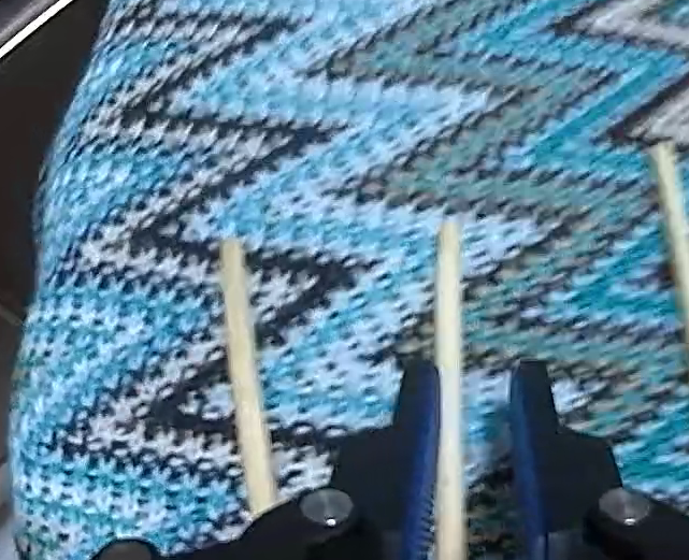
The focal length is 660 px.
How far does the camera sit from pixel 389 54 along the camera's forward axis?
0.558 ft

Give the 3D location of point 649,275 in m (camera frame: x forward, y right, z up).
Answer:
(0.142, 0.071, 0.000)

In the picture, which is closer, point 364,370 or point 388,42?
point 364,370

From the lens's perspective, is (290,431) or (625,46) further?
(625,46)

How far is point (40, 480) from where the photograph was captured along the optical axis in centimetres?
13.3

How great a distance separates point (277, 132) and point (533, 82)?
0.227 feet

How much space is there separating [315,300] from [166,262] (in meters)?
0.036

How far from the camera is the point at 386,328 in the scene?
14.2cm

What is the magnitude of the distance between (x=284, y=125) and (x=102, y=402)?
0.264 feet

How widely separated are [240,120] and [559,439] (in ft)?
0.368

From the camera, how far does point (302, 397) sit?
13.7cm

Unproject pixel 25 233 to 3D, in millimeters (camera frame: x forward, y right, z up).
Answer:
(367, -195, 22)

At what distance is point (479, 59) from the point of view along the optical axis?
16.9 centimetres

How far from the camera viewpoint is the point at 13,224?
352 millimetres

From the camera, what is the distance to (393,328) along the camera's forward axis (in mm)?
142

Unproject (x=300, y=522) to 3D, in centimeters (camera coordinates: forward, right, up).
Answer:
(8.4, -0.7, -3.2)

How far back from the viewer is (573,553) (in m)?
0.075

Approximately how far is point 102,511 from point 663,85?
7.01 inches

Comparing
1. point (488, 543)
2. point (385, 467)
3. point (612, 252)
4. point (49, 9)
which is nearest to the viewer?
point (385, 467)

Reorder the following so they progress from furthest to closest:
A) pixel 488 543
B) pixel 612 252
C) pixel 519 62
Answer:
pixel 519 62
pixel 612 252
pixel 488 543

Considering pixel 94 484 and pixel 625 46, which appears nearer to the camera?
pixel 94 484

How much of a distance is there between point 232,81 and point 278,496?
105 mm

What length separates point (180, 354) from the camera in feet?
0.464
